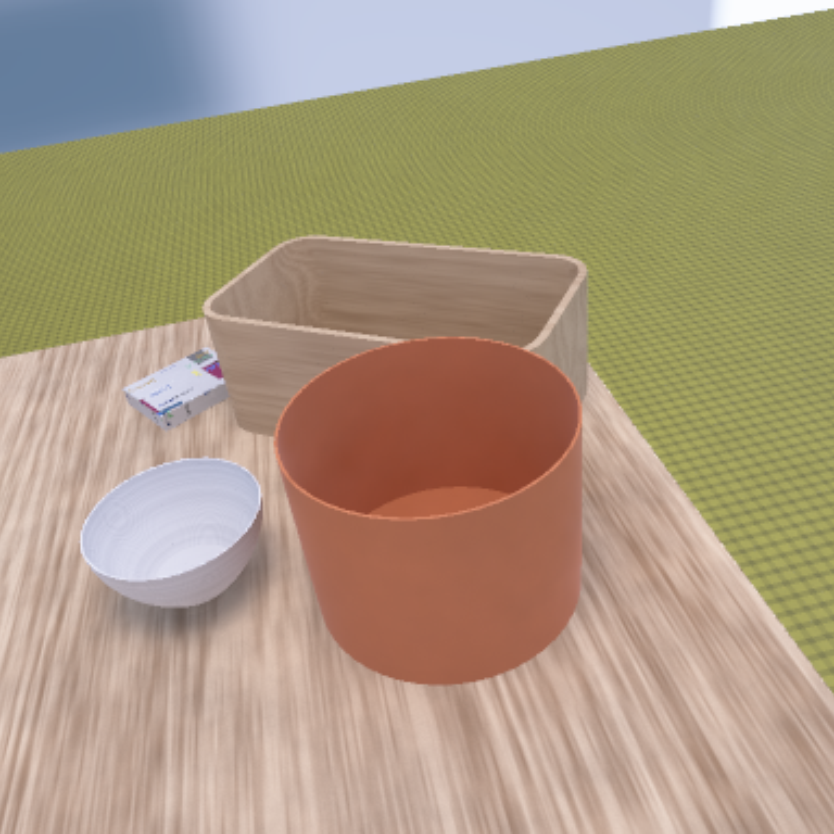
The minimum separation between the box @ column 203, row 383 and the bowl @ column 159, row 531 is 0.139 m.
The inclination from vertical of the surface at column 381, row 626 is 1°.
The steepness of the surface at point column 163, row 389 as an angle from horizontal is 0°.
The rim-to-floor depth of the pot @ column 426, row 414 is 0.124 m.
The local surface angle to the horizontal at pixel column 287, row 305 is 90°.
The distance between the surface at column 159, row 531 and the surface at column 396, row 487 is 0.167 m.
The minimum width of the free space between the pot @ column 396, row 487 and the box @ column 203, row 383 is 0.219 m.
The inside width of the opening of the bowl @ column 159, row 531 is 0.111 m.
